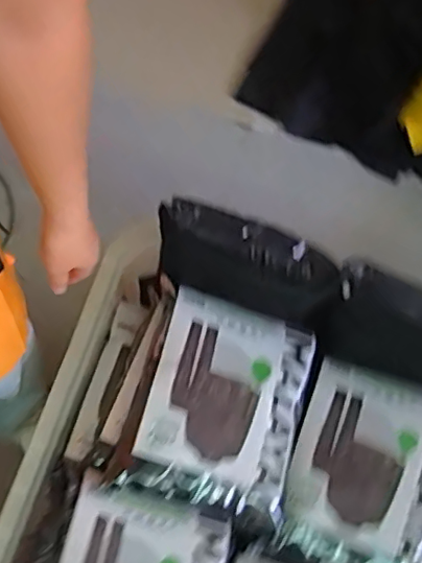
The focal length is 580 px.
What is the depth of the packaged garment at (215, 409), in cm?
79.3
